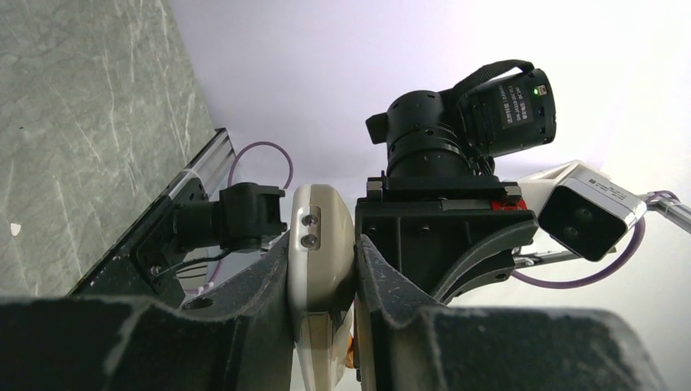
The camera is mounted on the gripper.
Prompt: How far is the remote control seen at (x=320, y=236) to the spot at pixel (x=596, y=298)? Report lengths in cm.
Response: 131.5

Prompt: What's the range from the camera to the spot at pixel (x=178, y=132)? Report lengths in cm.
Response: 54.3

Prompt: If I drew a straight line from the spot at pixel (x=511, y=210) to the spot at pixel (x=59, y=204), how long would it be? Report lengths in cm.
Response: 37.2

